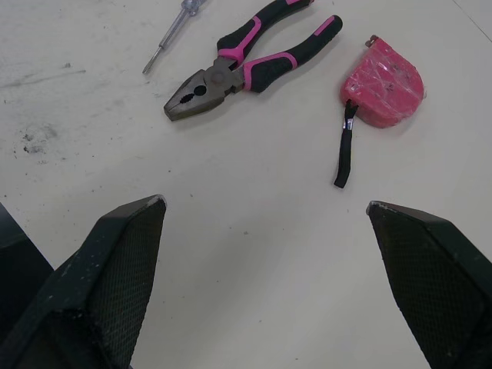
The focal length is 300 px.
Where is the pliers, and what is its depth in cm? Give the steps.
Position in the image: (204, 91)
Edge pixels: (230, 34), (267, 86)
Size in pixels = sqrt((267 - 230)**2 + (86 - 34)**2) = 64 px
Real size ~ 4.7 cm
Distance from the camera = focal length * real size / size in pixels = 300 * 4.7 / 64 = 22.0 cm
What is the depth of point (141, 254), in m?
0.078
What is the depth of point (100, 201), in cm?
19.1
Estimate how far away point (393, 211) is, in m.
0.087
